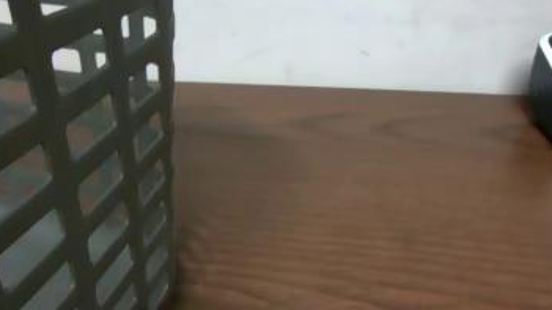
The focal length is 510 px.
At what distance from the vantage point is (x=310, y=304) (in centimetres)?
32.4

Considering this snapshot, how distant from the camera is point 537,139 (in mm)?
499

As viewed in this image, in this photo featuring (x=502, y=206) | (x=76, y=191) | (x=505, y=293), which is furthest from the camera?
(x=502, y=206)

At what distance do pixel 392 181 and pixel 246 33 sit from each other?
268mm

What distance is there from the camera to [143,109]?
208 millimetres

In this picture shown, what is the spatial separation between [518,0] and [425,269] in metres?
0.36

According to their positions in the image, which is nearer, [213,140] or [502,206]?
[502,206]

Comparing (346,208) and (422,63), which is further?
(422,63)

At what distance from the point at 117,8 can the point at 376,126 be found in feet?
1.27

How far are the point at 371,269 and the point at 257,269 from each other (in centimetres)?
7.9

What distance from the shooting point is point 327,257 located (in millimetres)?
361

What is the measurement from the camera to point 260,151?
48.9 centimetres

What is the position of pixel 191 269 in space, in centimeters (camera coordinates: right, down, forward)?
(-5.7, 7.9, 35.5)

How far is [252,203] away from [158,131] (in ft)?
0.64

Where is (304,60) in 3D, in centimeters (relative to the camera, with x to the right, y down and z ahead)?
(3.5, -11.2, 61.0)

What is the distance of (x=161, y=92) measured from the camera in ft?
0.72

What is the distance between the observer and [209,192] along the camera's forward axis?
0.43m

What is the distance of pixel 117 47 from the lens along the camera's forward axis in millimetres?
182

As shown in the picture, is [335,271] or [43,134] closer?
[43,134]

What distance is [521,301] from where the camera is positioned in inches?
12.48

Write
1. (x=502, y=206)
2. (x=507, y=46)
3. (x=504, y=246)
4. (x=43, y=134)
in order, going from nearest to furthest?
(x=43, y=134) → (x=504, y=246) → (x=502, y=206) → (x=507, y=46)

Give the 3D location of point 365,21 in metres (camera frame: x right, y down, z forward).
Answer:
(0.102, -0.152, 0.577)

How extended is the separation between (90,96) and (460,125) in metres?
0.44
